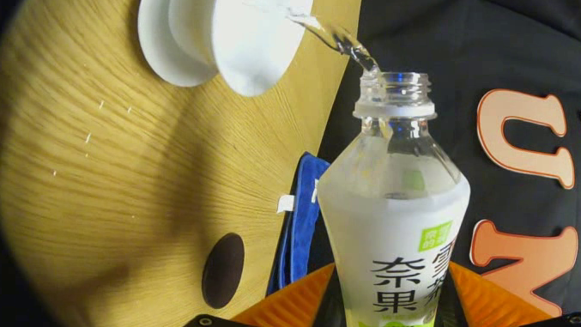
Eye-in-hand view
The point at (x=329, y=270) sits 0.133 metres from the camera.
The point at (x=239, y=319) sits 0.094 metres from the camera.
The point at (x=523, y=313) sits 0.060 metres from the camera.
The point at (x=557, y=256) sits 0.374 metres from the camera.
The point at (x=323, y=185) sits 0.098 metres from the camera.
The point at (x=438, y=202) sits 0.076 metres from the camera.
